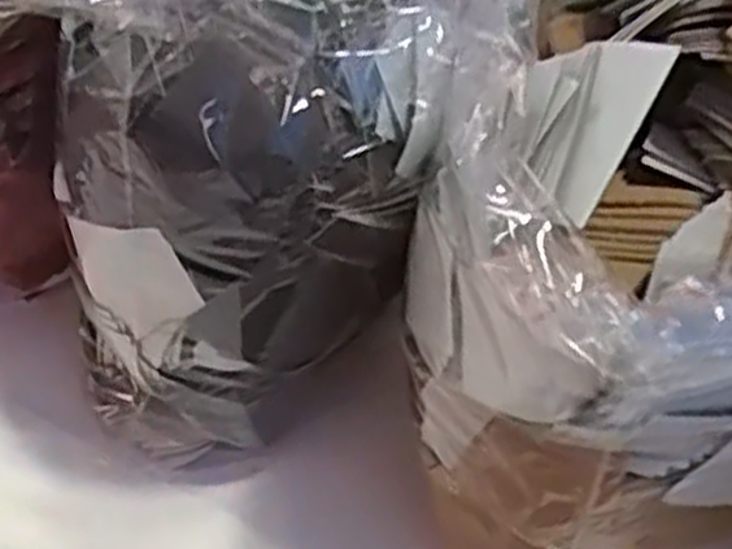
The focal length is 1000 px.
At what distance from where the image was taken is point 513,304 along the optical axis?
0.304 m

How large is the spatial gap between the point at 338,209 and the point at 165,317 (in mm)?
93

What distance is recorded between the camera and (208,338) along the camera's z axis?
415 mm

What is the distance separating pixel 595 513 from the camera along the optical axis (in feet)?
1.262

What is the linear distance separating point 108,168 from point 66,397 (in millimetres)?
177

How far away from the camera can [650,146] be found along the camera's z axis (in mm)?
389

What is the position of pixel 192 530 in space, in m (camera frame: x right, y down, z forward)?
(-0.084, 0.123, 0.471)

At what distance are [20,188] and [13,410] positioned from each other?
0.120m

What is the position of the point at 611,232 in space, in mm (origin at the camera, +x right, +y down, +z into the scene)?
(86, -14, 372)

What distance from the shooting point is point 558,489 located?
1.347ft

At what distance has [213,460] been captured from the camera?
49.3cm

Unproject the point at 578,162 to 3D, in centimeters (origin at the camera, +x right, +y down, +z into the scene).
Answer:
(7.2, -3.8, 36.1)

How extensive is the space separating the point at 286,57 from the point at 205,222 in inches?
2.64

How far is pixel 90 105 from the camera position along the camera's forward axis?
39.8 centimetres

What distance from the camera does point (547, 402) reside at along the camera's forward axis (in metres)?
0.334

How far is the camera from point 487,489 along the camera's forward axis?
41.4 cm
